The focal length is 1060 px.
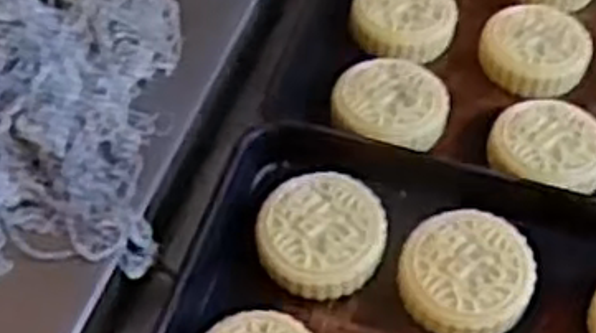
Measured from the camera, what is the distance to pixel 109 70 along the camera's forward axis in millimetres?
635

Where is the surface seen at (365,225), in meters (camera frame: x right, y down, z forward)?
(0.038, 0.033, 0.598)

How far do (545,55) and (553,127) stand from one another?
0.213 feet

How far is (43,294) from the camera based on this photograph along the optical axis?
0.624m

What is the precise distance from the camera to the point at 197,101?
2.113 feet

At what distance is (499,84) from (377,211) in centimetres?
16.7

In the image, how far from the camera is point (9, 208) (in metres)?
0.585

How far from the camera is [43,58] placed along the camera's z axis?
593mm

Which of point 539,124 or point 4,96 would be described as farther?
point 539,124

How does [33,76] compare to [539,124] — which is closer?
[33,76]

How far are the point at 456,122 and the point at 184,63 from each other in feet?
0.581

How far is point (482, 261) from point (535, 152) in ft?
0.320

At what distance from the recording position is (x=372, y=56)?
717 millimetres

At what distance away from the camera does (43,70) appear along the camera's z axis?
1.945 feet

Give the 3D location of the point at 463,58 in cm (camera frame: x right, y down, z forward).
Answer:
(11.4, -7.5, 73.3)

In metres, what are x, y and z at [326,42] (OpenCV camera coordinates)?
(0.019, -0.086, 0.728)

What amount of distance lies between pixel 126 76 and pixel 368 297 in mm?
197

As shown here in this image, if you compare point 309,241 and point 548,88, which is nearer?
point 309,241

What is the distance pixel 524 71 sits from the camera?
0.701 m

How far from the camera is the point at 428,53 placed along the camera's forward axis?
0.718m

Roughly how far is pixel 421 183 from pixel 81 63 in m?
0.213
